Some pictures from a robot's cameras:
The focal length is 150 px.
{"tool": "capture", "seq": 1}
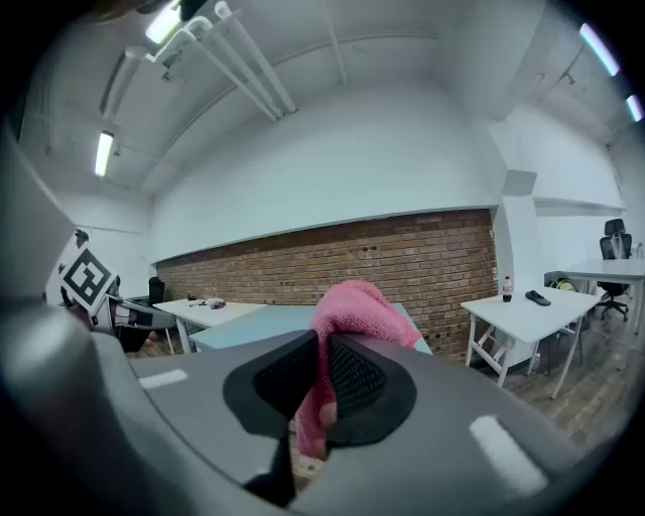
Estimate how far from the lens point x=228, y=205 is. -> It's roughly 1.45 m from the lens.
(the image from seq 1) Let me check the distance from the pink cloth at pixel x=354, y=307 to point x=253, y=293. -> 1.60 m
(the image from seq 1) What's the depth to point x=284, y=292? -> Estimated at 1.36 m.
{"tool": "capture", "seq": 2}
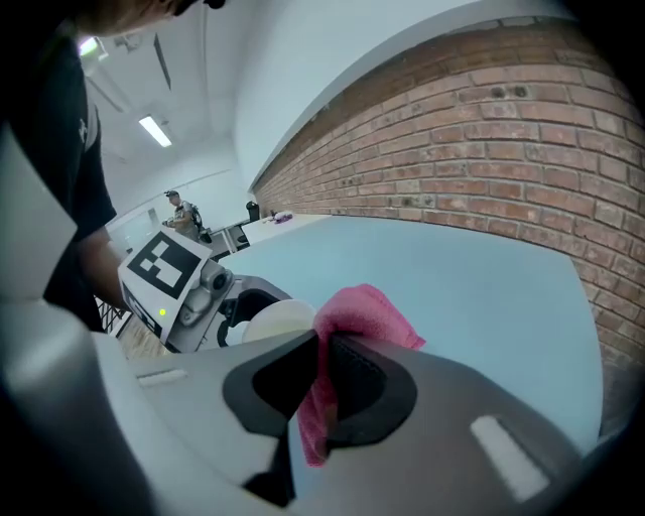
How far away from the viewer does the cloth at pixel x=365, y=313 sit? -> That's 0.10 m.
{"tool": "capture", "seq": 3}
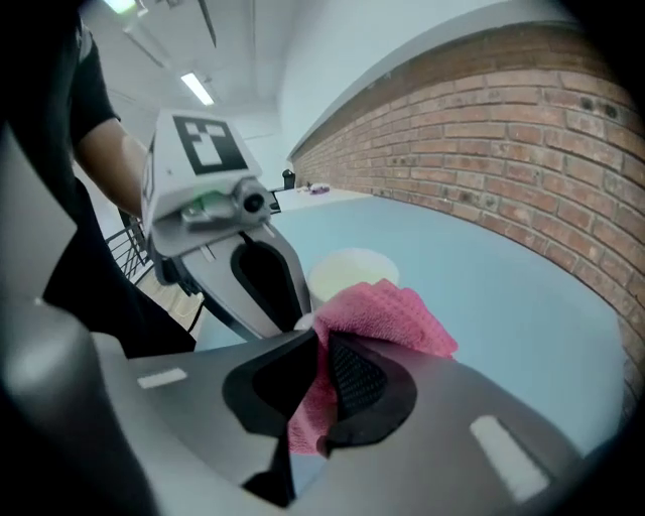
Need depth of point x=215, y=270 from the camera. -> The depth is 0.09 m.
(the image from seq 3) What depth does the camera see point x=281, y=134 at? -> Its depth is about 3.02 m.
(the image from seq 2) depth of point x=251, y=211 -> Close to 3.10 m.
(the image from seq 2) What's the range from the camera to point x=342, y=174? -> Point x=342, y=174 sits about 0.84 m away.
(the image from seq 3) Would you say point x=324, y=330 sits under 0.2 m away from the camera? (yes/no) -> yes
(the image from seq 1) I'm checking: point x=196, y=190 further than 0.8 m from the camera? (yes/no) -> yes
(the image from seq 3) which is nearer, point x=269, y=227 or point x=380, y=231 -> Point x=269, y=227 sits closer.
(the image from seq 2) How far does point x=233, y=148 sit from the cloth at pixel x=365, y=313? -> About 4.54 m apart.
